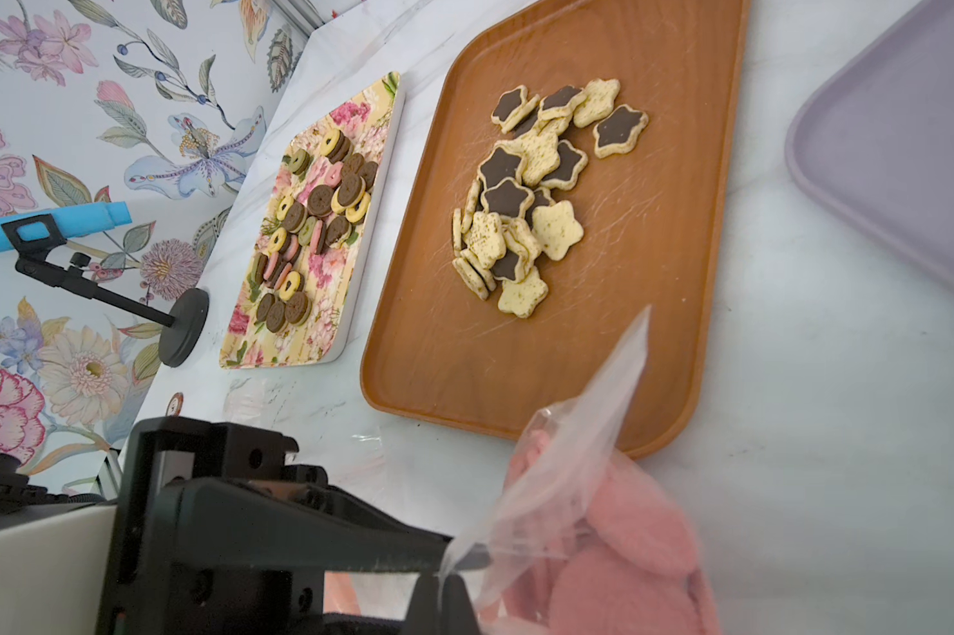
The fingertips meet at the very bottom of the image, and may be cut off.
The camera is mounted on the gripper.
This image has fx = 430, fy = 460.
distance left right from fingers to the lilac tray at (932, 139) in cm? Round it. right by 19 cm
How far forward must the end effector still travel before its fingertips draw level with the lilac tray in cm? Round it. 12 cm
Looking at the wrist camera feed, what's the up/down separation between the lilac tray and the gripper's pointing line in cm? Round it. up by 8 cm
